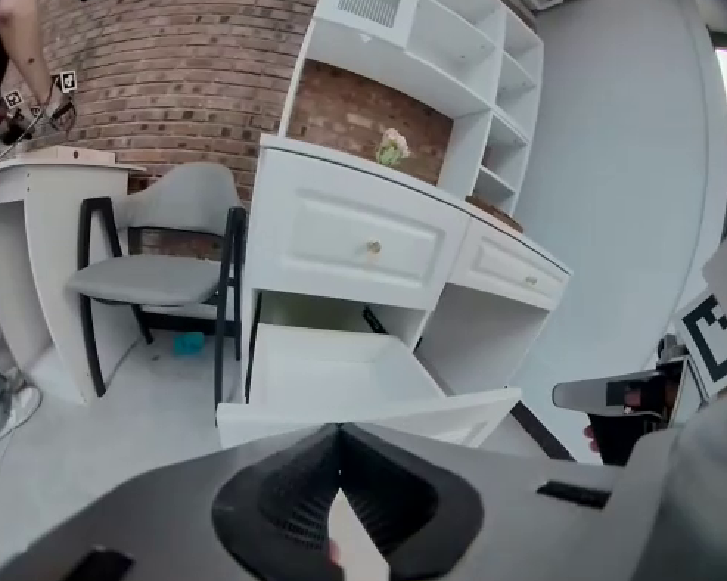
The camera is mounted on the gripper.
Q1. Camera-wise, the spot at pixel (369, 429) or the spot at pixel (412, 123), which is closer?
A1. the spot at pixel (369, 429)

Q2. The open drawer near (332, 370) is how far from the camera? Answer 'N/A' if you can't see it.
A2. 47.6 cm

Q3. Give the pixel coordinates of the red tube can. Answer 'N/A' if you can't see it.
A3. N/A

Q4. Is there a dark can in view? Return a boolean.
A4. false

Q5. Measure the straight-line distance from the spot at pixel (255, 149) to the spot at pixel (162, 425).
A5. 108.4 cm

